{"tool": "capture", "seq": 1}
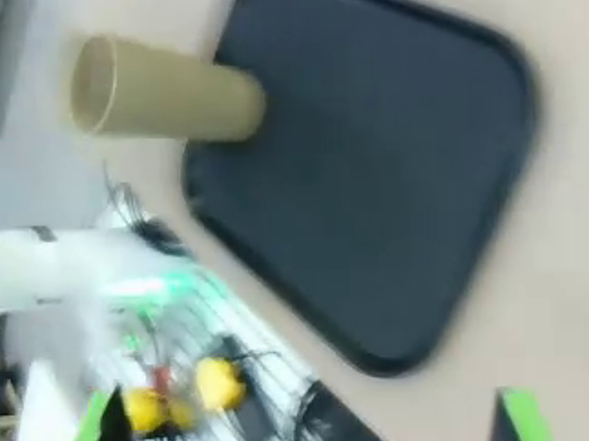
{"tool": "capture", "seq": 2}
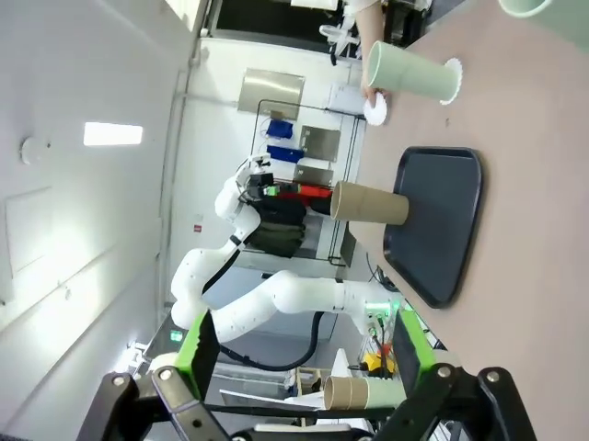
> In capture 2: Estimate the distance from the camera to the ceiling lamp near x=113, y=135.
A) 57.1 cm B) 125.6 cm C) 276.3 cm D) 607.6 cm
C
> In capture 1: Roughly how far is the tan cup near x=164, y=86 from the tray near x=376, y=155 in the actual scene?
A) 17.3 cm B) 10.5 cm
A
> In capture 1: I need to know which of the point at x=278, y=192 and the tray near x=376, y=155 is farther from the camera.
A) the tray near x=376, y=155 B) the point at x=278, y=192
B
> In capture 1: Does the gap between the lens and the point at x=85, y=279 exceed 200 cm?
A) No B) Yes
A
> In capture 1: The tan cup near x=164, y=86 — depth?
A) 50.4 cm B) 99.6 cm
A
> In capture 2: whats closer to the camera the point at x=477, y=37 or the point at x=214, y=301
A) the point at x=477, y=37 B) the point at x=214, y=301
A
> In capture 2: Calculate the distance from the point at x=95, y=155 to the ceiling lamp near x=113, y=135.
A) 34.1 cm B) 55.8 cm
A
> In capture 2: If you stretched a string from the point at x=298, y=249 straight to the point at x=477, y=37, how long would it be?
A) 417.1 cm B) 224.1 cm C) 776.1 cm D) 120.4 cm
A
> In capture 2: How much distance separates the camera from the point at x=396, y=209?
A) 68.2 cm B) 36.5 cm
A
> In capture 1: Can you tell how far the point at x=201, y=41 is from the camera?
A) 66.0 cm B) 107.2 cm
A
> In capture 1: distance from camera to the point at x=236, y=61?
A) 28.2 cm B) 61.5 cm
B
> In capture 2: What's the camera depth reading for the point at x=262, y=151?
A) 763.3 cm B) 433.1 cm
B
